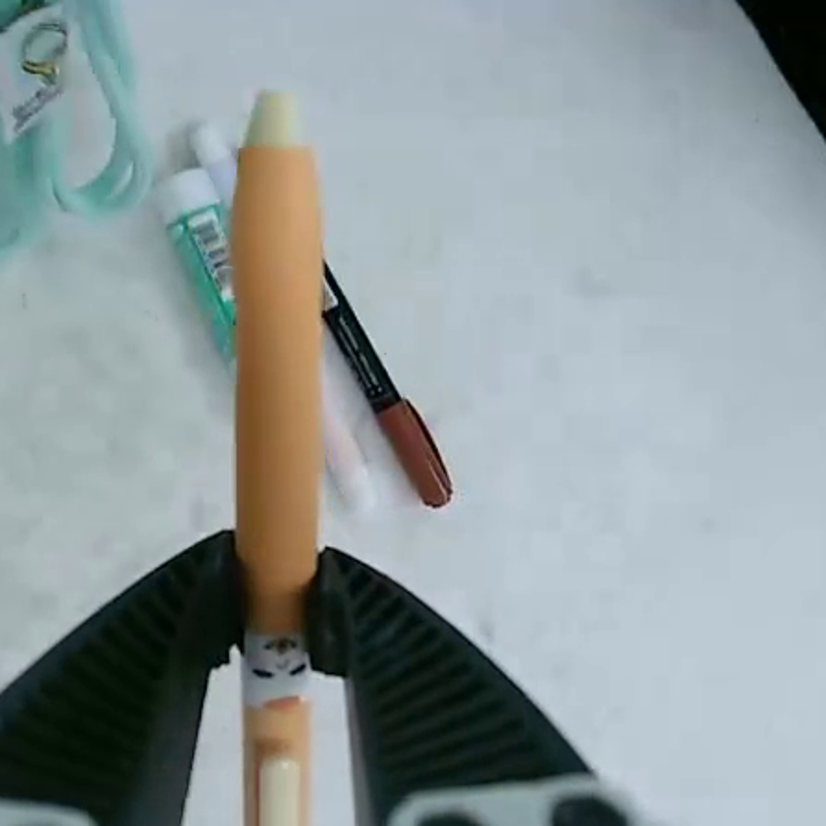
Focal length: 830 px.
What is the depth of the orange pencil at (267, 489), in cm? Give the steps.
True size ≈ 1.2 cm
Edges: (237, 489), (318, 489)
Size in pixels = 318 − 237 = 81 px
Depth = focal length × true size / size in pixels = 830 × 1.2 / 81 = 12.3 cm
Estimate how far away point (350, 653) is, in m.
0.113
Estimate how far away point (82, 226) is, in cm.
28.0
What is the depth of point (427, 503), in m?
0.315
